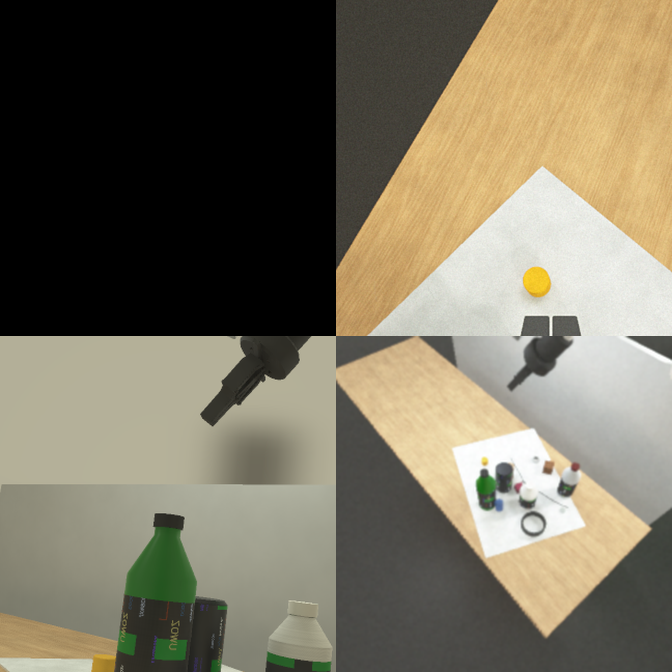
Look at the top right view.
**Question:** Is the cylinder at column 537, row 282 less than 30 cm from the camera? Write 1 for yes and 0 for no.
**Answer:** 0

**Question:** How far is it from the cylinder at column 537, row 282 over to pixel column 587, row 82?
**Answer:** 0.323 m.

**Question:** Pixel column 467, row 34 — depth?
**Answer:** 1.832 m.

